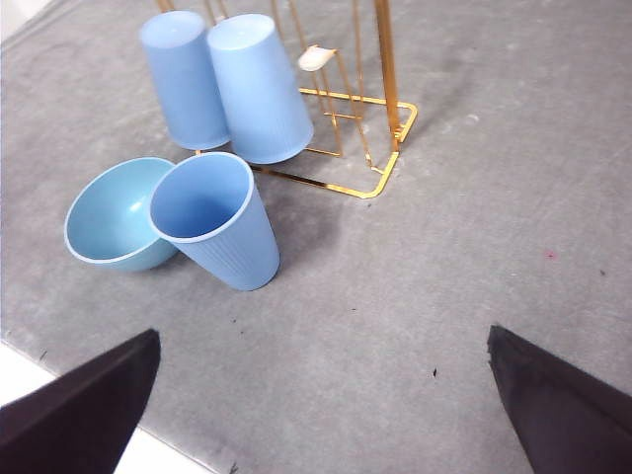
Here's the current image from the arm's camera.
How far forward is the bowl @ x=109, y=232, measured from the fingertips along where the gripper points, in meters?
~0.316 meters
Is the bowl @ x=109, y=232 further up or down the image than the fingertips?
up
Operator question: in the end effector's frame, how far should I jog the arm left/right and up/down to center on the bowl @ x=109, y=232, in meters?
left by 0.216 meters / down by 0.087 meters
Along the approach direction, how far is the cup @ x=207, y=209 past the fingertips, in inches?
~10.1 inches
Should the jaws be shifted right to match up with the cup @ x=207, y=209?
no
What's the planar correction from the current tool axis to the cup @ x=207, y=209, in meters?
left by 0.099 meters / down by 0.044 meters
